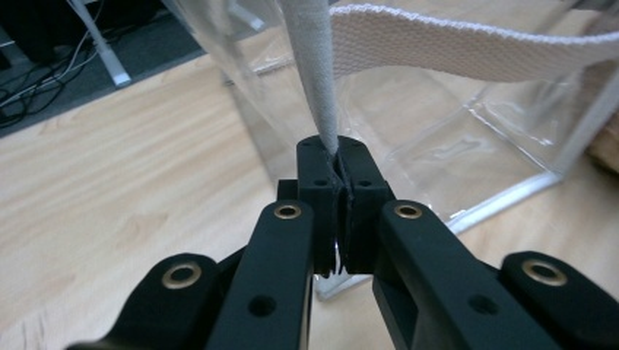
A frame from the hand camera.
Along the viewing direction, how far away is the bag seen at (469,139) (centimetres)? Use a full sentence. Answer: In camera coordinates, the bag seen at (469,139) has a depth of 27.3 centimeters.
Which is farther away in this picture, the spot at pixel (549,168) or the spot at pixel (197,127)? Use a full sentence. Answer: Depth comparison of the spot at pixel (549,168) and the spot at pixel (197,127): the farther is the spot at pixel (197,127).
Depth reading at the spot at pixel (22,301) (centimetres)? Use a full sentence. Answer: From the lens, the spot at pixel (22,301) is about 19.9 centimeters away.
